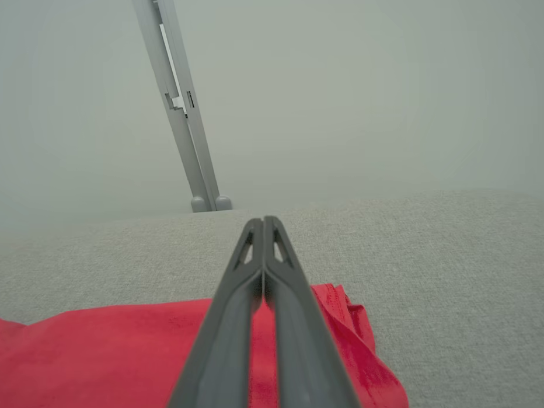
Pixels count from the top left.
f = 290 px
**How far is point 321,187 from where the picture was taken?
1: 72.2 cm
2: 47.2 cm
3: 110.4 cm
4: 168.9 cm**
1

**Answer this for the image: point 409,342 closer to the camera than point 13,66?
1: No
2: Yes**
2

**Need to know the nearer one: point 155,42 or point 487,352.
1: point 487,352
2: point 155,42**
1

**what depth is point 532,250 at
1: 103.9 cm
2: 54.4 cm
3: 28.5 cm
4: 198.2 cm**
3

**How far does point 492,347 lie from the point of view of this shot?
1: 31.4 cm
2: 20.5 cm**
2

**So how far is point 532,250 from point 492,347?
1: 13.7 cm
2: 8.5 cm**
1

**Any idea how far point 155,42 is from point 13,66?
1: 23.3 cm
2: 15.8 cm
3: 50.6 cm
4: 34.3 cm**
4

